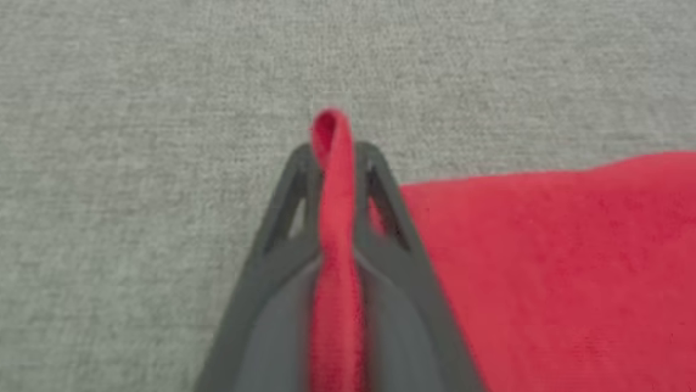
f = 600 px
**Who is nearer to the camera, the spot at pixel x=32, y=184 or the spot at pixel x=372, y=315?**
The spot at pixel x=372, y=315

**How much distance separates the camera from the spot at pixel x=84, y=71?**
Approximately 13.6 centimeters

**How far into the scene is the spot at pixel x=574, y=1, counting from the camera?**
Approximately 15.7 centimeters

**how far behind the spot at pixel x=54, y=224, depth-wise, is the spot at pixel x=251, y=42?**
Approximately 3.2 centimeters

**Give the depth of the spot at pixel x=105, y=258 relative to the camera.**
Approximately 10.7 centimeters

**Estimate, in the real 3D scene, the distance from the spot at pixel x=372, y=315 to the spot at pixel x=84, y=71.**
Approximately 9.8 centimeters

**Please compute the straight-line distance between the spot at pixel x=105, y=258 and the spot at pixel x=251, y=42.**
Approximately 6.3 centimeters

